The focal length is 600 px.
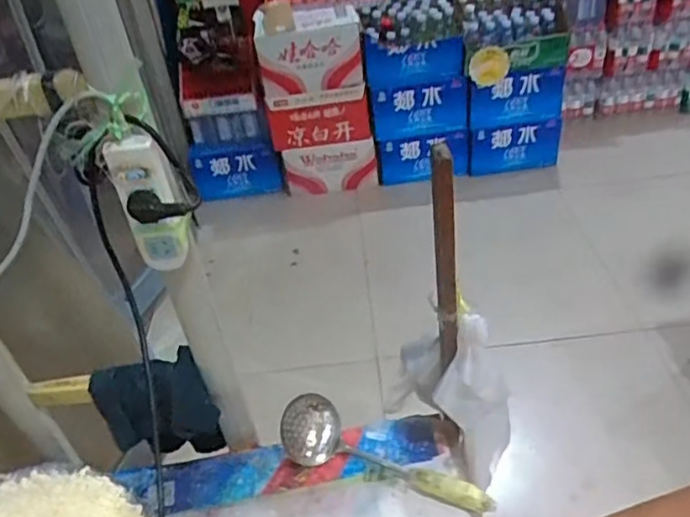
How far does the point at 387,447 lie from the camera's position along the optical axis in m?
0.976

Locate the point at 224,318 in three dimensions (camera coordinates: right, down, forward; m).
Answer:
(-0.410, 0.205, 2.059)

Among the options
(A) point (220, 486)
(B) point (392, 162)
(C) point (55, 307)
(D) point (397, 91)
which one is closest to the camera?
(A) point (220, 486)

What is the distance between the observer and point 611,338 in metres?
1.791

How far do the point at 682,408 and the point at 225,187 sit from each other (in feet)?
5.877

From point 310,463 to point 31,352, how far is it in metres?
0.794

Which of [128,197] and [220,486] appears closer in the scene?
[128,197]

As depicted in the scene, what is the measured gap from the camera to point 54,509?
31.13 inches

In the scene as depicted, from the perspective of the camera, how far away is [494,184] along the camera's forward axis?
258.8 centimetres

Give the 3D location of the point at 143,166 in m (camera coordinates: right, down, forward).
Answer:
(-0.220, -0.100, 0.657)

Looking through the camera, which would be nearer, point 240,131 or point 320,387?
point 320,387

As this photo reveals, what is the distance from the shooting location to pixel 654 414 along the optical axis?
159.2 centimetres

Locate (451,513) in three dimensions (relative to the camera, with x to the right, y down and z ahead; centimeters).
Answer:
(15.4, 36.8, 87.1)

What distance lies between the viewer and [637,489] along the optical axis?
58.77 inches

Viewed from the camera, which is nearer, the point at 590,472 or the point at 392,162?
the point at 590,472

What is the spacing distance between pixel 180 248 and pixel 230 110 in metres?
1.758

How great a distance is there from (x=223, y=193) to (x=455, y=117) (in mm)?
1011

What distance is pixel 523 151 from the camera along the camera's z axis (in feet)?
8.673

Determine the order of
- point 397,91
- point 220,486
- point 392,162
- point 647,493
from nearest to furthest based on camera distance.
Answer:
point 220,486, point 647,493, point 397,91, point 392,162

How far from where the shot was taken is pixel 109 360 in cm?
141.4

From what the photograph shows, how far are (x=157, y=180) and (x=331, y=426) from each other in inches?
20.81

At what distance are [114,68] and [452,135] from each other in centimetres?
210.9

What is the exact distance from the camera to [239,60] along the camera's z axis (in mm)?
2221
